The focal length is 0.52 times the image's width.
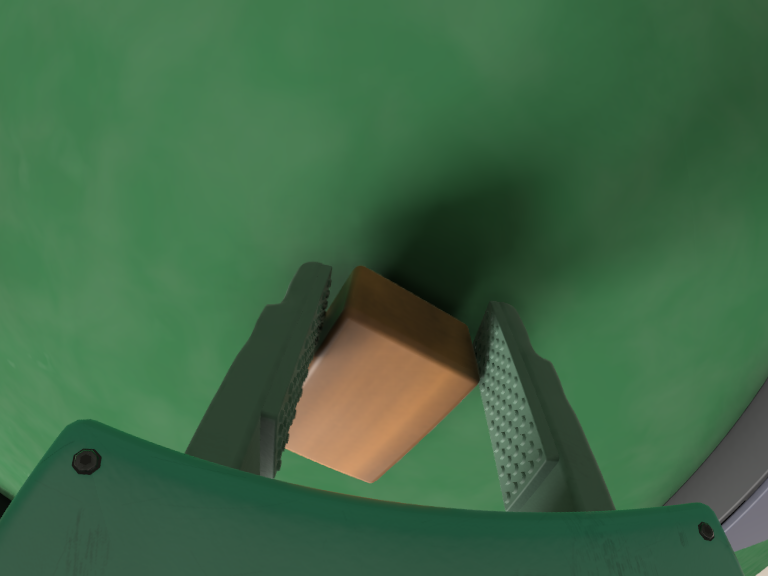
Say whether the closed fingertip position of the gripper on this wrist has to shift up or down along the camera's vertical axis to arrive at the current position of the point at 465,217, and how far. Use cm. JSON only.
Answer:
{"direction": "up", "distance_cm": 2.9}

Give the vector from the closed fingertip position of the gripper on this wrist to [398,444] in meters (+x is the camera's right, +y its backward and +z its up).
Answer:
(-0.003, 0.011, -0.053)

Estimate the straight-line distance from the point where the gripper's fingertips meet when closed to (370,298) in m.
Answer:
0.027

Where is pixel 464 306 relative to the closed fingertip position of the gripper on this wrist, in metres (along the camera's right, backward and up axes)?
(0.024, -0.011, -0.004)

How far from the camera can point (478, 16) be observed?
107 millimetres

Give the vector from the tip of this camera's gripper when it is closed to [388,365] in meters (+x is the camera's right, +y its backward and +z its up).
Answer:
(-0.007, 0.027, -0.020)

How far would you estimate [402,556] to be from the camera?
38 mm

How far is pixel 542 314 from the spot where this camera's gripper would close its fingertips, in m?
0.060

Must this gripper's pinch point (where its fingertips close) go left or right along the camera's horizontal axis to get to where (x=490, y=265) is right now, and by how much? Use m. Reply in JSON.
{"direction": "right", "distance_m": 0.033}

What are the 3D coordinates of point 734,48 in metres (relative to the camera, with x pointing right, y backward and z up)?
(0.146, -0.097, 0.100)

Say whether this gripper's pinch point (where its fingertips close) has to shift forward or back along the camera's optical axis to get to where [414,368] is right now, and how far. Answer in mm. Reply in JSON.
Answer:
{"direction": "back", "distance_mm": 27}

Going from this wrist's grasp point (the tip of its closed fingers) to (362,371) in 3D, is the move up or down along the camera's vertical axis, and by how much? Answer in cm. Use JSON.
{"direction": "down", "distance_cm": 2.2}

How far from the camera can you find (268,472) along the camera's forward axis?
78 millimetres

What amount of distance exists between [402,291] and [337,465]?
72 millimetres

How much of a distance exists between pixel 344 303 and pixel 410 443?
58 millimetres

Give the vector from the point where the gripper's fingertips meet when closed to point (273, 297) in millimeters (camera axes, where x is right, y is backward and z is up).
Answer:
(-53, -13, 0)

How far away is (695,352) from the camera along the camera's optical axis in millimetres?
164

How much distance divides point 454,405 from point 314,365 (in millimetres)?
47

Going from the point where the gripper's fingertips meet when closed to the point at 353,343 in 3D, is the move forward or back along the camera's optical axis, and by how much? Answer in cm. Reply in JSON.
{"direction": "back", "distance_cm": 3.1}

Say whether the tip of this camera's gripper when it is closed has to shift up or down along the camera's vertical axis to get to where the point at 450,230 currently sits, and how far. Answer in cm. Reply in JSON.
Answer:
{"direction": "up", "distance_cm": 2.5}
